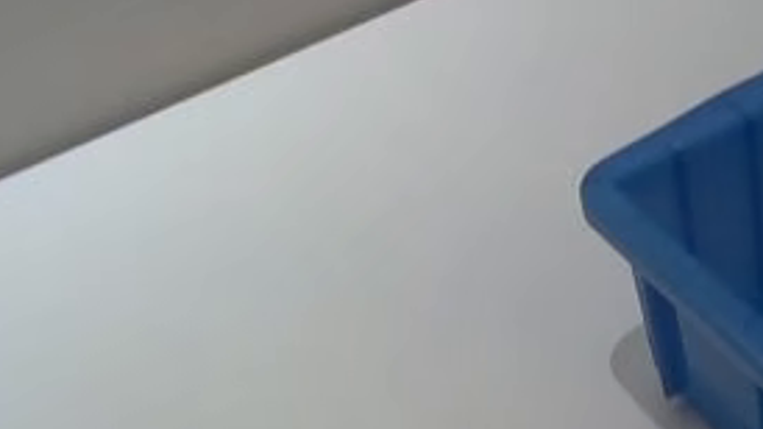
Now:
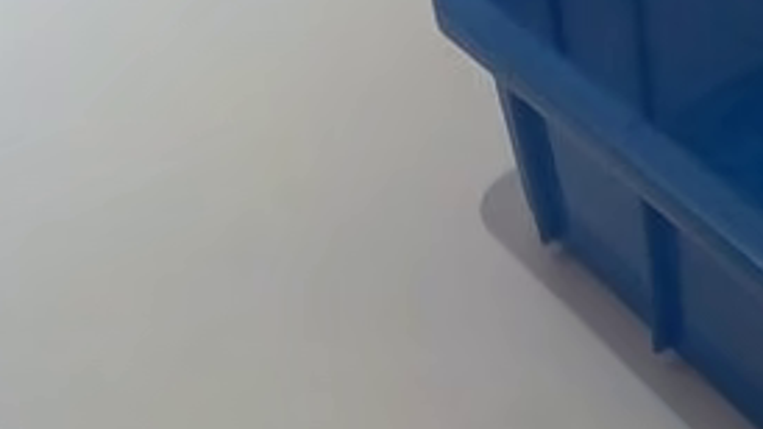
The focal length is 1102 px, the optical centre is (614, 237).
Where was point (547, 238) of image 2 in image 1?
[670, 392]
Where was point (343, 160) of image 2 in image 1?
[491, 311]
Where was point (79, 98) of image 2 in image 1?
[263, 245]
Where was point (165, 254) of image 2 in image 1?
[337, 392]
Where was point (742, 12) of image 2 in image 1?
out of view
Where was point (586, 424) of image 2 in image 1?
out of view
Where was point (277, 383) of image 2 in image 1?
out of view
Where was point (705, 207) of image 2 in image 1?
out of view
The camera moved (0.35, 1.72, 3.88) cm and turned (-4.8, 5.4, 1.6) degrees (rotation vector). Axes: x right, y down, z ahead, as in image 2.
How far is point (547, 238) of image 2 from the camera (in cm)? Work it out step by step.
Same point in image 1: (670, 392)
Lens distortion: small
With the camera's turn undone = (670, 392) rotated by (4.8, -5.4, -1.6) degrees = (569, 298)
Shift in y = 298 - 238 = 60 px
Pixels from centre = 298 - 237 = 61 px
Depth = (focal length * move down - pixels from centre * move ahead) / shift = (1102 * 1.72 - 61 * 3.88) / 60 = (1895.44 - 236.68) / 60 = 1658.76 / 60 = 27.6 cm
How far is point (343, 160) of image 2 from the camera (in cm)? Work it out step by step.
Same point in image 1: (491, 311)
Lens distortion: small
With the camera's turn undone = (491, 311) rotated by (4.8, -5.4, -1.6) degrees = (386, 224)
Shift in y = 224 - 160 = 64 px
Pixels from centre = 224 - 237 = -13 px
Depth = (focal length * move down - pixels from centre * move ahead) / shift = (1102 * 1.72 - (-13) * 3.88) / 64 = (1895.44 - (-50.44)) / 64 = 1945.88 / 64 = 30.4 cm
